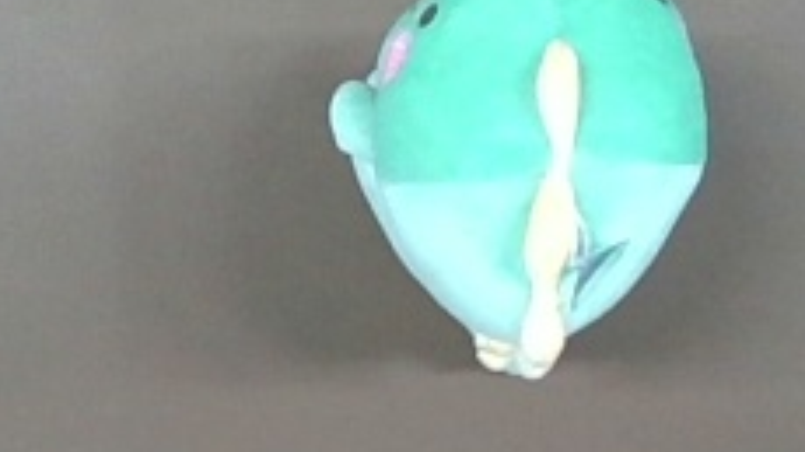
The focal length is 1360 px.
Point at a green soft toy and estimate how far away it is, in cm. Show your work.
Pixel: (523, 131)
Endpoints: (403, 260), (672, 4)
Span in the image = sqrt((672 - 403)^2 + (260 - 4)^2) = 371 px
Physical span ≈ 11.3 cm
Distance from the camera = focal length * physical span / span in the image = 1360 * 11.3 / 371 = 41.4 cm
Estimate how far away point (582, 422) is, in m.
0.583
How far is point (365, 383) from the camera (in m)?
0.582
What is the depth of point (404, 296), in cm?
57.6
